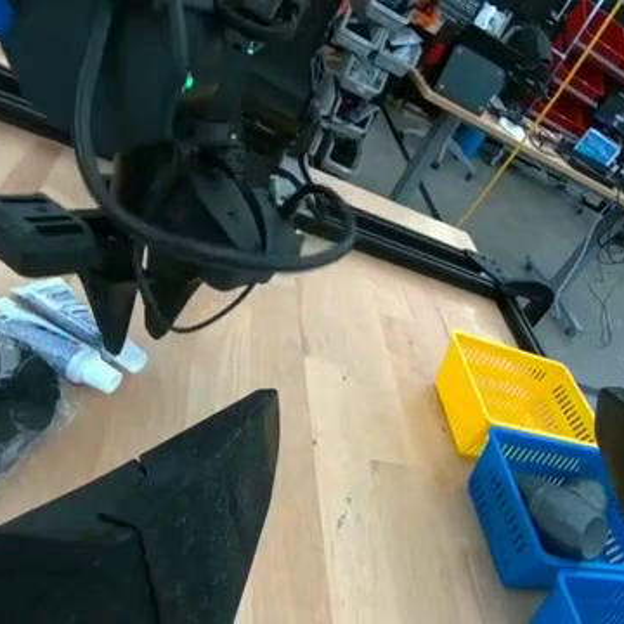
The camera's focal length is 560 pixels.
Should the white tube @ (0, 318) go down or up in the frame in order to reach the blue bin @ (524, 453)?
A. down
B. up
A.
Horizontally in the photo, is the path from the white tube @ (0, 318) to the blue bin @ (524, 453) to the right or to the left?
A. right
B. left
A.
Would the fingertips stop short of being level with the blue bin @ (524, 453) if the gripper moved 10 cm the way it points?
A. Yes
B. No
A.
